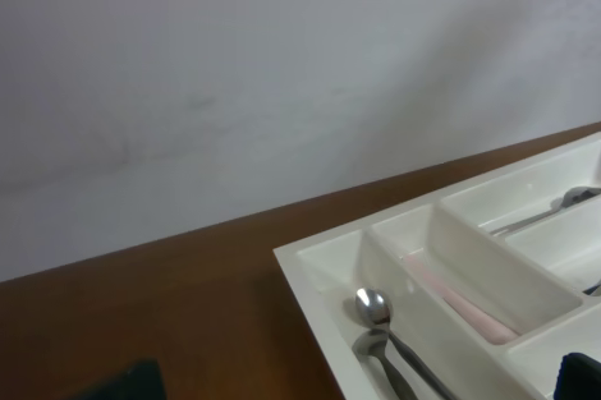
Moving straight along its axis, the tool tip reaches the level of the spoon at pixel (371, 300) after 23cm.
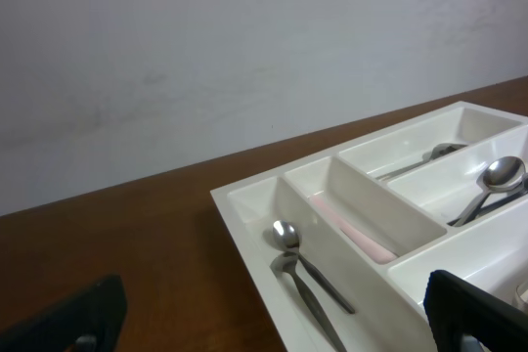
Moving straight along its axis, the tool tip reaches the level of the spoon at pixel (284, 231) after 23cm.
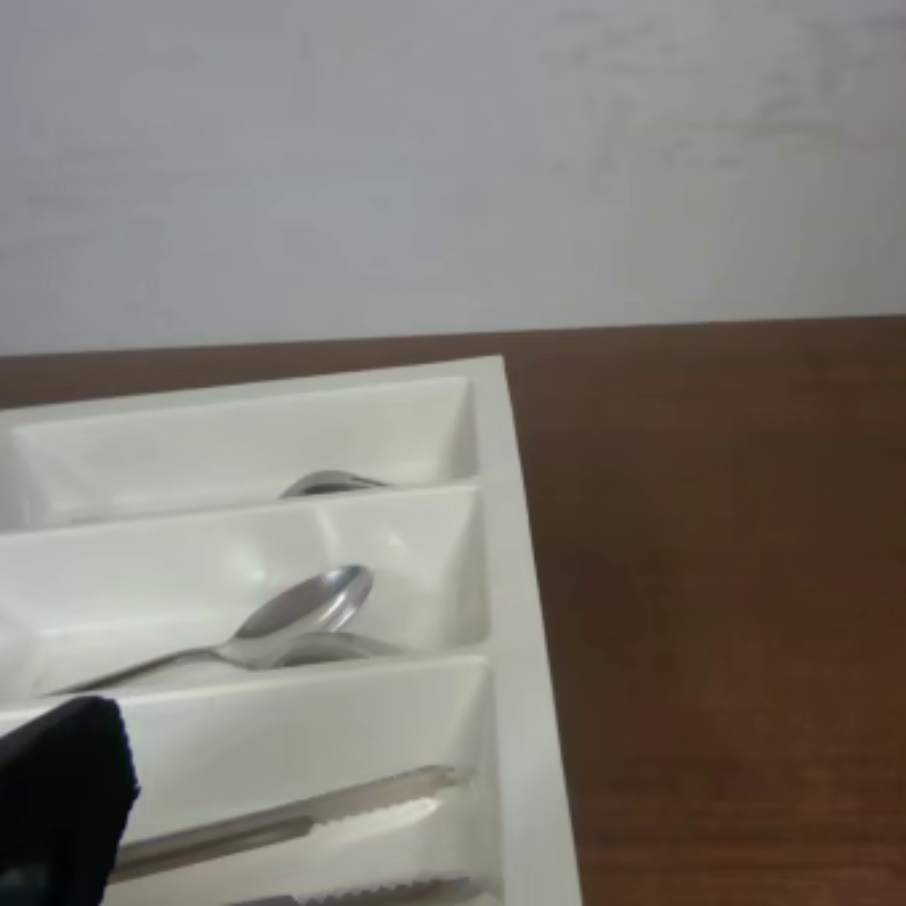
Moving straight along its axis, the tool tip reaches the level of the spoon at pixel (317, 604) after 21cm.
